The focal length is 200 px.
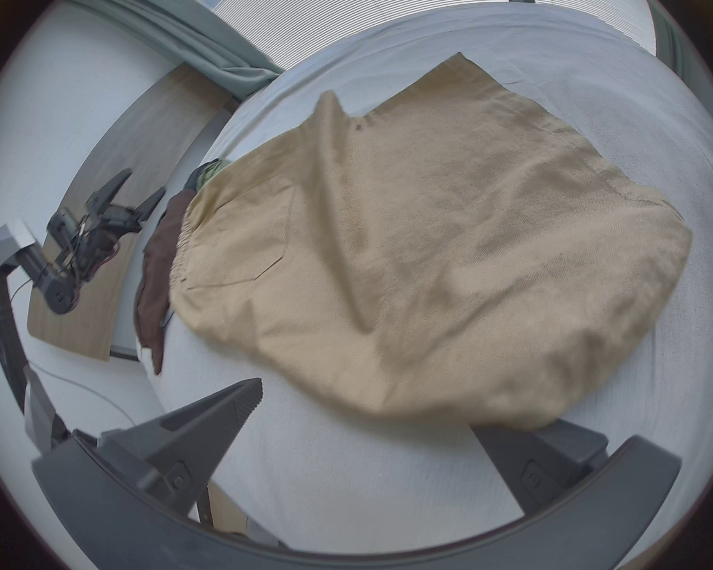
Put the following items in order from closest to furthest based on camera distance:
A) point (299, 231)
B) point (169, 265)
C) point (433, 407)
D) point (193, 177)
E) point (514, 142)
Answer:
point (433, 407)
point (514, 142)
point (299, 231)
point (169, 265)
point (193, 177)

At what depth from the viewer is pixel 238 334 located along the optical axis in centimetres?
13.2

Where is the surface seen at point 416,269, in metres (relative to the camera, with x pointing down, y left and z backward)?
(-0.009, -0.035, -0.115)

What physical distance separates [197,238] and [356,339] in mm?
270

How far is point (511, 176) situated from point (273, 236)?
193 mm

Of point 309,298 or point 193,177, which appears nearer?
point 309,298

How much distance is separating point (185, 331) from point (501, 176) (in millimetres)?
419

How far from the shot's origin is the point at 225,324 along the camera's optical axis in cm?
13.9

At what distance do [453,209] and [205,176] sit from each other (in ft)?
1.628

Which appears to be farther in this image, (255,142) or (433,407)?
(255,142)

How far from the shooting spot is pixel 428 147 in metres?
0.134

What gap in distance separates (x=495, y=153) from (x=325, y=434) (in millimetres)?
217

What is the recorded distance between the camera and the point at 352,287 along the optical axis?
0.132 m

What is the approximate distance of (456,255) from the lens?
0.341ft

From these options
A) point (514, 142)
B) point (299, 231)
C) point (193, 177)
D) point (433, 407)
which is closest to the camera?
point (433, 407)

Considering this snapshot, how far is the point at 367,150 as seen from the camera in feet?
0.542

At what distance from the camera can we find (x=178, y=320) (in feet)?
0.941

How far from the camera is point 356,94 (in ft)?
0.703

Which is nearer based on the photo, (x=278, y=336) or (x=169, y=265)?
(x=278, y=336)

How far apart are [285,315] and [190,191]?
1.601ft

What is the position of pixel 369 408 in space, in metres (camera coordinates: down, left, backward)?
(0.049, -0.005, -0.074)

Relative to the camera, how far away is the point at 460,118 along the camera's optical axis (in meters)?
0.126

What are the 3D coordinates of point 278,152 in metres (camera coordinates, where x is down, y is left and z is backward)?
(-0.143, 0.084, -0.186)
